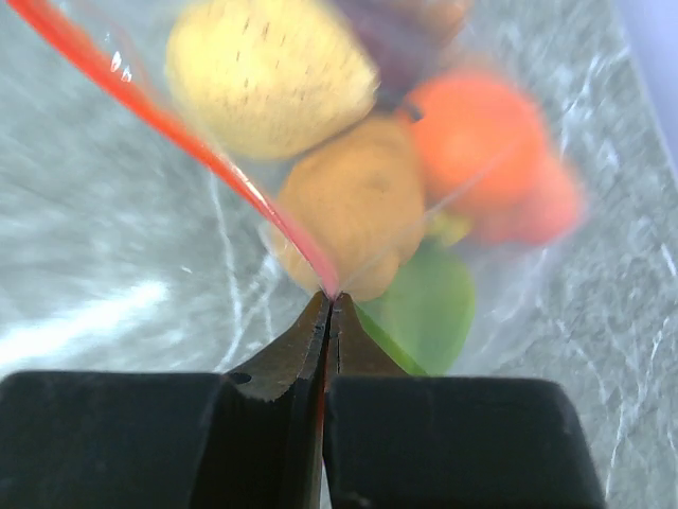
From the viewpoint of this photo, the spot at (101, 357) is 257 millimetres away.
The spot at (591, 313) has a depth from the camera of 350 millimetres.
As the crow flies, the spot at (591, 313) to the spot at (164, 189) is 349 millimetres.
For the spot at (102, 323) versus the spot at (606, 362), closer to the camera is the spot at (102, 323).
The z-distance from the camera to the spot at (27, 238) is 250 millimetres.
